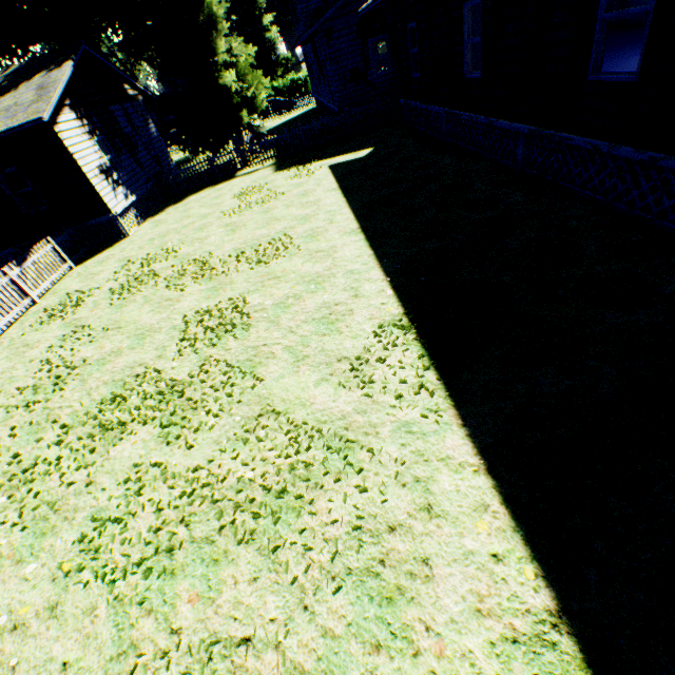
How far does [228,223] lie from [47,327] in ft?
20.6

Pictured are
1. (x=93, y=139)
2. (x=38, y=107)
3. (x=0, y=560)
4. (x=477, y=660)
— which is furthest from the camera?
(x=93, y=139)

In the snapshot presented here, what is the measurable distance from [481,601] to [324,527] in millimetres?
1471

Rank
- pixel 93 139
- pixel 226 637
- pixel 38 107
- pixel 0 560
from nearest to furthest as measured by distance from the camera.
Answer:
pixel 226 637, pixel 0 560, pixel 38 107, pixel 93 139

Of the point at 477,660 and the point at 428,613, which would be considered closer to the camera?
the point at 477,660

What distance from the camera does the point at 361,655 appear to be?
2605 mm

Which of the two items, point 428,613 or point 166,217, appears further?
point 166,217

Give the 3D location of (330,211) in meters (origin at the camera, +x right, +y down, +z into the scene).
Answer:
(-0.21, -3.81, 10.21)

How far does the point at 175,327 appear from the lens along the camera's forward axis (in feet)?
24.1

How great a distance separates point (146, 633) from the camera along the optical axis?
3111 millimetres

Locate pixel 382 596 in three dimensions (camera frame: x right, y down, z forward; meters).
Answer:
(0.38, 2.18, 2.85)

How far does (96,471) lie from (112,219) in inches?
512

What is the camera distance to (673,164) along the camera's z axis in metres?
4.81

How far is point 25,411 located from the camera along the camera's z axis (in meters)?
6.41

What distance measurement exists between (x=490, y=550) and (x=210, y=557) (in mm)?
2720

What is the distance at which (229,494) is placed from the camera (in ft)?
13.0

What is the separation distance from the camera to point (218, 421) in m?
4.89

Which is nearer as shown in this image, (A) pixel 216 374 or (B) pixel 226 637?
(B) pixel 226 637

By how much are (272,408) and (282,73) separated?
59.8m

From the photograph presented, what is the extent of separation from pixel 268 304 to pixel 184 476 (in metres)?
3.73

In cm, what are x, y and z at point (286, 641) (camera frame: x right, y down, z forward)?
(-42, 252, 279)

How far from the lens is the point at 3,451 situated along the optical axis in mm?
5703

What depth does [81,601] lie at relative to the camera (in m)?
3.48
